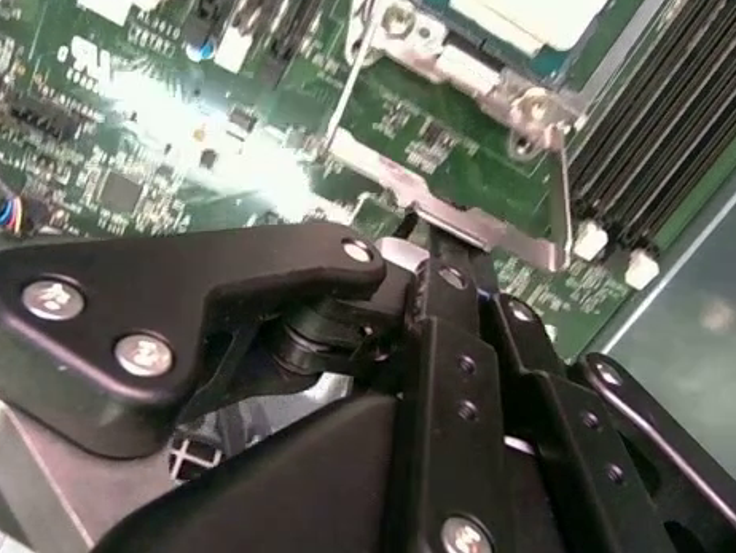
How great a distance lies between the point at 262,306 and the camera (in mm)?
96

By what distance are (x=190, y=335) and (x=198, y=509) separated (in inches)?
0.86

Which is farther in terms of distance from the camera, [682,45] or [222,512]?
[682,45]

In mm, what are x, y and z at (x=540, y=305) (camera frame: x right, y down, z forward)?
(60, 10, 216)

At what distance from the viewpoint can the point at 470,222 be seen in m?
0.154

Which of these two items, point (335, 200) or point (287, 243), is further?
point (335, 200)

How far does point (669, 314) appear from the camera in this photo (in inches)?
7.67

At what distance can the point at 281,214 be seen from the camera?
201mm

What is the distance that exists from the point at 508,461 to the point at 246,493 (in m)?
0.041

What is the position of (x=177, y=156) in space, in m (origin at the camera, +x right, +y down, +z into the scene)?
(-0.057, -0.036, 0.193)

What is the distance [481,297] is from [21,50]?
146 millimetres

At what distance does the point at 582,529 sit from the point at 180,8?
16.3 cm

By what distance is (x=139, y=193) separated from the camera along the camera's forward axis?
0.653ft

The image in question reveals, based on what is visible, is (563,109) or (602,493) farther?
(563,109)

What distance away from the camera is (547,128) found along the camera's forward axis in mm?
183

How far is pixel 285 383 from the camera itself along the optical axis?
0.107 meters

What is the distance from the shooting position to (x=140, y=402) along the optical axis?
0.215 ft

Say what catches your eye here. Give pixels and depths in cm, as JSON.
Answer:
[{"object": "cpu cover", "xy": [429, 37], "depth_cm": 17.1}, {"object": "thin metal lever rod", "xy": [359, 62], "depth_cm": 17.6}]
